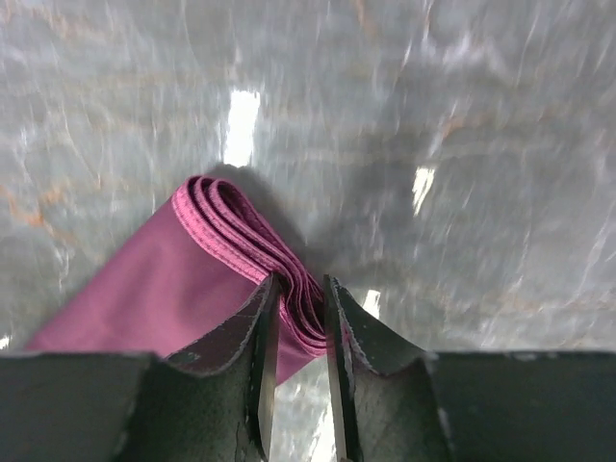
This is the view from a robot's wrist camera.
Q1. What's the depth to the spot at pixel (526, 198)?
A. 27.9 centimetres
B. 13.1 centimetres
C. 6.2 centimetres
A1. B. 13.1 centimetres

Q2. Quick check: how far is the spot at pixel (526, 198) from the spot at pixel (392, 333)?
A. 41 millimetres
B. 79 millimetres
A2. B. 79 millimetres

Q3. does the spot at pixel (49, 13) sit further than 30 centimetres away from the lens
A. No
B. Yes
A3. A. No

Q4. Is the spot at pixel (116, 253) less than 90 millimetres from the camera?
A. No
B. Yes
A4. A. No

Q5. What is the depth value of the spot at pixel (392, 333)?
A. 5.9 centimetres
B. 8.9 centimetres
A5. B. 8.9 centimetres

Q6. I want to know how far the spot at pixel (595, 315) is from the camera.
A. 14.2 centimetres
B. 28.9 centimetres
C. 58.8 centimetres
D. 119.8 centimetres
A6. A. 14.2 centimetres

